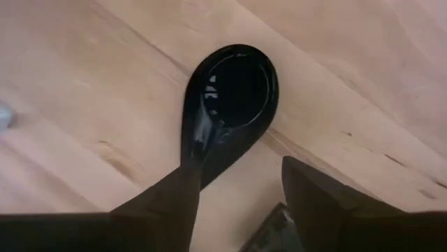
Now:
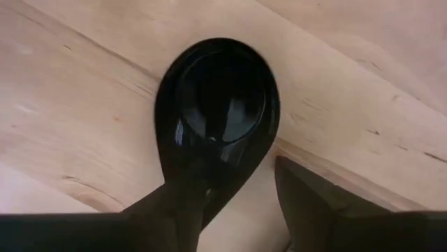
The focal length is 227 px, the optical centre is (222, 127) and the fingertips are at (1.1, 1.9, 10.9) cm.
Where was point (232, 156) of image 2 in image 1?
[234, 137]
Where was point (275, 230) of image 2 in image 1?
[262, 209]
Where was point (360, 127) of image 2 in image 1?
[336, 128]
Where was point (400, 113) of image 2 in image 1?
[368, 120]
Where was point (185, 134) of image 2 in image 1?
[203, 116]
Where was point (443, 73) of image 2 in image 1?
[402, 94]
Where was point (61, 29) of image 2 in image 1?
[122, 27]
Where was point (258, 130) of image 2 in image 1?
[257, 119]
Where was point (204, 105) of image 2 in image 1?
[221, 95]
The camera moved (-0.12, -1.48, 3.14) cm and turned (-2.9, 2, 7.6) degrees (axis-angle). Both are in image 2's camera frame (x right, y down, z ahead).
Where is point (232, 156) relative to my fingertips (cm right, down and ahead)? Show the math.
Match in image 1: (234, 137)
Lens distortion: small
Without the rotation = (234, 137) rotated by (2.9, -2, -7.6) degrees = (227, 124)
Shift in y = 124 - 156 = -32 px
Pixels from centre = 124 - 127 = -3 px
Depth = (focal length * move down - pixels from centre * move ahead) / shift = (227 * (-1.48) - (-3) * 3.14) / (-32) = (-335.96 - (-9.42)) / (-32) = -326.54 / (-32) = 10.2 cm
Right of the camera = (x - centre x) * depth / focal length = (232 - 222) * 10.2 / 227 = 0.4 cm
Down from the camera = (y - centre y) * depth / focal length = (156 - 127) * 10.2 / 227 = 1.3 cm
From the fingertips = (right, down, depth) - fingertips = (0.4, 1.3, 10.2) - (1.1, 1.9, 10.9) = (-0.7, -0.6, -0.7) cm
Between the fingers? yes
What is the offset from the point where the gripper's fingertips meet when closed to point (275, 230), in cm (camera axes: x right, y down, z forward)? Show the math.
Match in image 1: (262, 209)
Lens distortion: small
Without the rotation = (262, 209) rotated by (2.9, -2, -7.6) degrees = (263, 190)
Shift in y = 190 - 230 = -40 px
Pixels from centre = 190 - 127 = 63 px
Depth = (focal length * move down - pixels from centre * move ahead) / shift = (227 * (-1.48) - 63 * 3.14) / (-40) = (-335.96 - 197.82) / (-40) = -533.78 / (-40) = 13.3 cm
Right of the camera = (x - centre x) * depth / focal length = (275 - 222) * 13.3 / 227 = 3.1 cm
Down from the camera = (y - centre y) * depth / focal length = (230 - 127) * 13.3 / 227 = 6.0 cm
From the fingertips = (right, down, depth) - fingertips = (3.1, 6.0, 13.3) - (1.1, 1.9, 10.9) = (2.0, 4.1, 2.4) cm
Between the fingers? no
